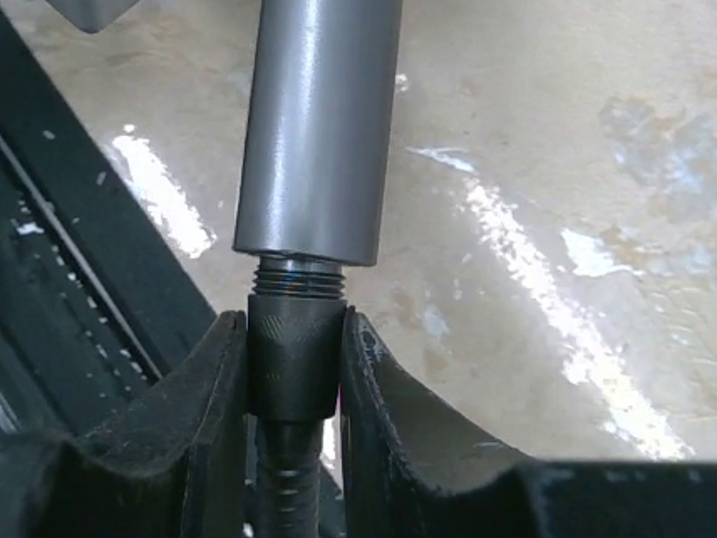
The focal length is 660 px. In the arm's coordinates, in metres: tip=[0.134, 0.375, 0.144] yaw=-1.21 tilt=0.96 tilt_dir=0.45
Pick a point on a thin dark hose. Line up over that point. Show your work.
Thin dark hose: at (290, 446)
Spot straight below the gripper: (295, 327)
Gap right in the image ≈ 0.002 m
Gap up in the image ≈ -0.023 m
Image right, in the arm's axes = (cos(yaw), sin(yaw)) = (cos(-1.21), sin(-1.21)) = (0.353, -0.936)
Image up, in the arm's axes = (-sin(yaw), cos(yaw)) = (0.936, 0.353)
Move = gap right × image right + gap up × image up = 0.002 × (0.353, -0.936) + (-0.023) × (0.936, 0.353) = (-0.021, -0.010) m
Goal = tip + move = (0.134, 0.375) + (-0.021, -0.010) = (0.113, 0.365) m
Length of the move = √((-0.021)² + (-0.010)²) = 0.023 m
Already lined up (within 0.02 m)? 0.023 ≥ 0.02, so no
